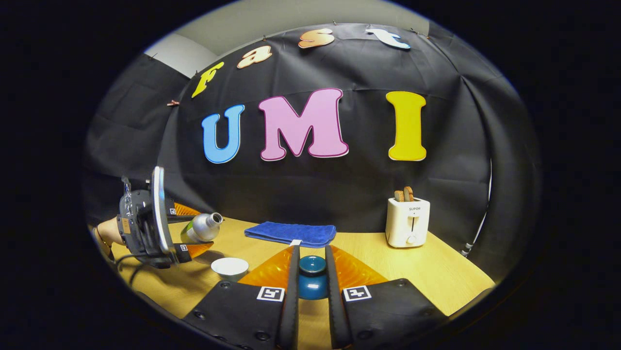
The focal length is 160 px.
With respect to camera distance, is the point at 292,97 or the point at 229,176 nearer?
the point at 292,97

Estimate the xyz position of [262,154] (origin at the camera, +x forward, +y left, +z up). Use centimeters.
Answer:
(67.8, 22.6, 12.5)

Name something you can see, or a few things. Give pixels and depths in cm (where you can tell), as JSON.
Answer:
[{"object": "blue teacup lid", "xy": [312, 275], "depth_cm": 9.1}, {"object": "folded blue cloth", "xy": [291, 232], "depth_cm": 61.2}, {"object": "wooden table", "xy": [436, 272]}, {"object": "brown coaster", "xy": [209, 256], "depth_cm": 34.0}, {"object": "white toaster", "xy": [407, 221], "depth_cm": 37.6}]

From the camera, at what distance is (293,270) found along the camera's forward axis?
8.9 cm

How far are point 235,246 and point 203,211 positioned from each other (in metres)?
0.592

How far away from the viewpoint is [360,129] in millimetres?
539

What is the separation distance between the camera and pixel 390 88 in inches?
18.12

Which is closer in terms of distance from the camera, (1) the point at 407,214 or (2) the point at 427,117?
(1) the point at 407,214

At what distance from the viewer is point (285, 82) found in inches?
23.48

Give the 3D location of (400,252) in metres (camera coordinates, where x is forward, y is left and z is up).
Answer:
(0.372, -0.269, -0.252)

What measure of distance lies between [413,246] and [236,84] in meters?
1.202

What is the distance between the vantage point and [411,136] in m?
0.475

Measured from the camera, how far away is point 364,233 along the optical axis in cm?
60.1

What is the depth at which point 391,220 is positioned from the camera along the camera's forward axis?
45.0 centimetres

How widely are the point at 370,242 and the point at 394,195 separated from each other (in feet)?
0.757

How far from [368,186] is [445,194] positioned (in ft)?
1.133

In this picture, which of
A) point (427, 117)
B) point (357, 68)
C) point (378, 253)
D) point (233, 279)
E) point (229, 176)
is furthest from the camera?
point (229, 176)

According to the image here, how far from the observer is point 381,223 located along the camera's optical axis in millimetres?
594
